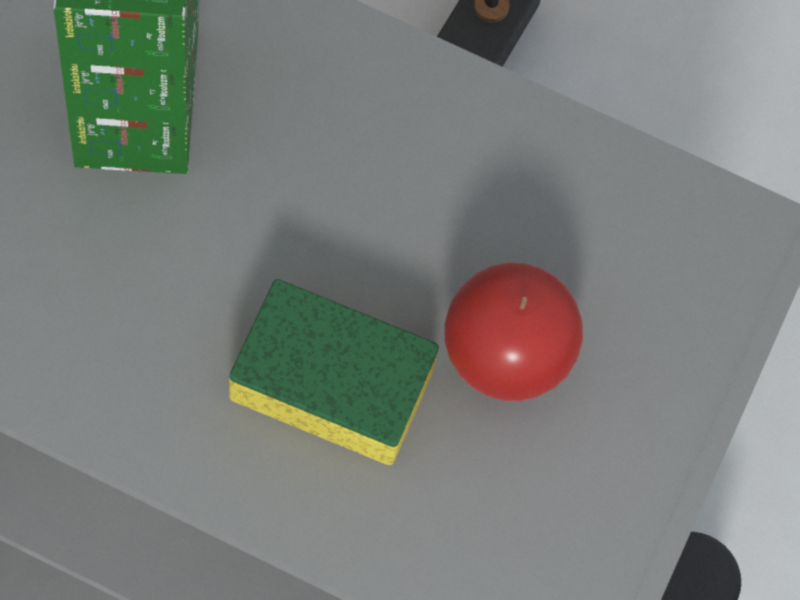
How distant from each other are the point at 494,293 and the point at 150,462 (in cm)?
19.4

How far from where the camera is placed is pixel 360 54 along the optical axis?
1189mm

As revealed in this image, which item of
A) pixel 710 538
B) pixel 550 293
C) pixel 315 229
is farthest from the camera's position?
pixel 710 538

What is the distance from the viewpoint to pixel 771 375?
5.407 feet

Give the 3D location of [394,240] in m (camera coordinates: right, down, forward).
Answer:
(-0.003, -0.032, 1.146)

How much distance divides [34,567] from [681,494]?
0.596 meters

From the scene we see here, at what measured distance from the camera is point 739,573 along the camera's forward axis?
4.787 feet

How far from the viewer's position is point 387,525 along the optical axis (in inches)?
42.68

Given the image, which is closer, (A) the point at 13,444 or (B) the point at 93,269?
(B) the point at 93,269

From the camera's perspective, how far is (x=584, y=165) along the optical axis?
46.18 inches

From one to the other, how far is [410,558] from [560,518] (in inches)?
3.15

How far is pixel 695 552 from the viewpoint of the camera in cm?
145.9

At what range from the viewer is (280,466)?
109.2cm

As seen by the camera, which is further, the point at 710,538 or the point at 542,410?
the point at 710,538

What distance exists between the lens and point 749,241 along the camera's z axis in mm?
1163

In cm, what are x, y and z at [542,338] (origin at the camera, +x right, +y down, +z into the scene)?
(7.1, 1.9, 106.4)

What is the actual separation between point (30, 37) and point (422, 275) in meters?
0.254
